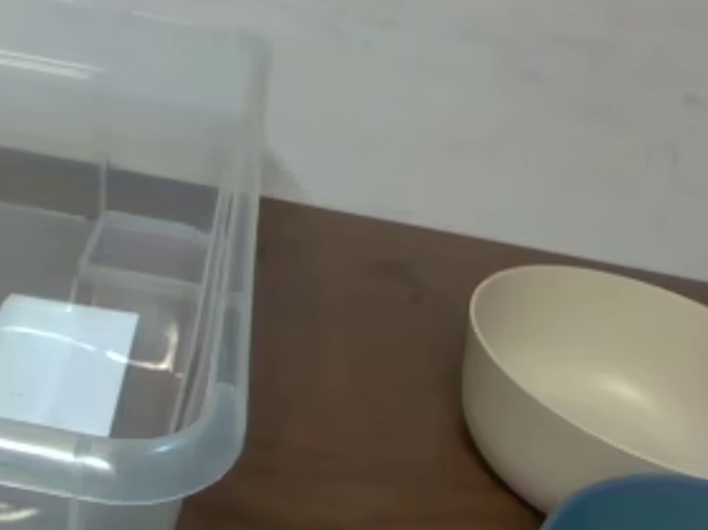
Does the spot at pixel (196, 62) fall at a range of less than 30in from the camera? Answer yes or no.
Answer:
Yes
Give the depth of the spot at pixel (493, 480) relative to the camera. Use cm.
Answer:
39.3cm
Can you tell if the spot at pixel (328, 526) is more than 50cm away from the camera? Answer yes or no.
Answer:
No
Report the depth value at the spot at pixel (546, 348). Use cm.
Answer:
46.9cm
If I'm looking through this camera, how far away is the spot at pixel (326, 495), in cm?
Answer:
35.4cm
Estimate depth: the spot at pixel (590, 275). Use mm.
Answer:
466mm
